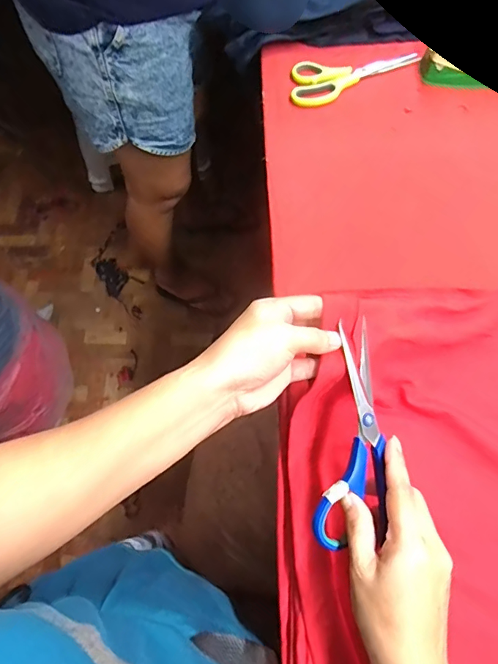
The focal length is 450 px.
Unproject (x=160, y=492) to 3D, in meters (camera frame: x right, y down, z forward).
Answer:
(-0.235, 0.428, 1.205)

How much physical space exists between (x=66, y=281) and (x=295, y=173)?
1201 millimetres

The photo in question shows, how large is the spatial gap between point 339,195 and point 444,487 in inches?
14.13

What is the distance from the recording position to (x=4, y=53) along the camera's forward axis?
152.7cm

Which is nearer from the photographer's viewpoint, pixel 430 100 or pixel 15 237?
pixel 430 100

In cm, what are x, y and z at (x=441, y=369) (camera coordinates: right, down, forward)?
(17.7, 3.4, 41.5)

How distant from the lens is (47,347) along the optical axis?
115.7 cm

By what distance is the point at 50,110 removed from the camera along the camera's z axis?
1722mm

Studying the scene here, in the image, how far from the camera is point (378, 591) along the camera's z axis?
11.63 inches

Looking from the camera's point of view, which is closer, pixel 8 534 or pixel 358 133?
pixel 8 534

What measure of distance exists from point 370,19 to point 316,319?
551 millimetres

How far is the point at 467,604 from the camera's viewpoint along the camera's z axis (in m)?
0.387

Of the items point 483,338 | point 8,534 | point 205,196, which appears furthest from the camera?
point 205,196

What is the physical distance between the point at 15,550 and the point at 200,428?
0.135 meters

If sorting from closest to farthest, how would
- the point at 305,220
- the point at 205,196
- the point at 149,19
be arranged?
1. the point at 305,220
2. the point at 149,19
3. the point at 205,196

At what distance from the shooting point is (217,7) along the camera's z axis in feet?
2.362

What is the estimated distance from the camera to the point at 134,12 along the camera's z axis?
65.7 cm

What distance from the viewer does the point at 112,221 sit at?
1640 millimetres

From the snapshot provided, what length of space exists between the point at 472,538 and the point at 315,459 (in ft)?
0.514

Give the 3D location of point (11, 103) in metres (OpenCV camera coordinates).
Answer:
(-0.879, -0.843, 1.675)

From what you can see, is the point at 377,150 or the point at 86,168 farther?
the point at 86,168

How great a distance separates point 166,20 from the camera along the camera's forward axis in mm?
687

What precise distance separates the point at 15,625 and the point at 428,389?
1.161 feet
